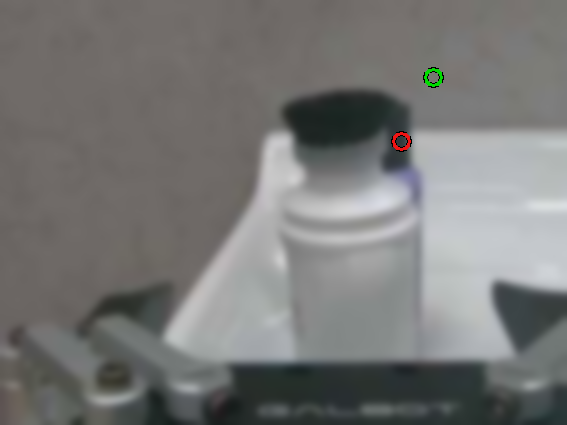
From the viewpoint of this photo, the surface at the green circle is 487 mm away.
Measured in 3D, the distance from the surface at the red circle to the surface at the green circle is 186 mm.
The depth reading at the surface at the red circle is 318 mm.
